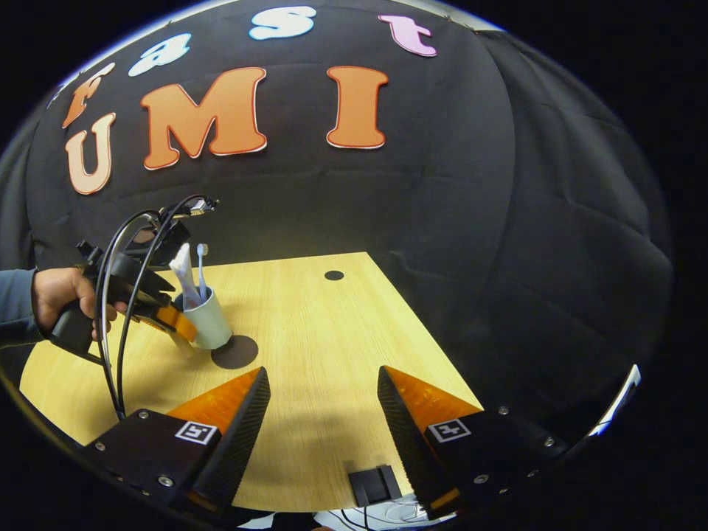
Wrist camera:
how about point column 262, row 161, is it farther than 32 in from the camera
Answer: no
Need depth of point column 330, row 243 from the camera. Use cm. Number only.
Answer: 71.7
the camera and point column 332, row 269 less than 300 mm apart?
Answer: no
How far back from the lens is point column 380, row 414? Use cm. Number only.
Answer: 27.0
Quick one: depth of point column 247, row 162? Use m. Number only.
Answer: 0.506
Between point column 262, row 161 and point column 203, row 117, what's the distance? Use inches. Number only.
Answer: 8.8
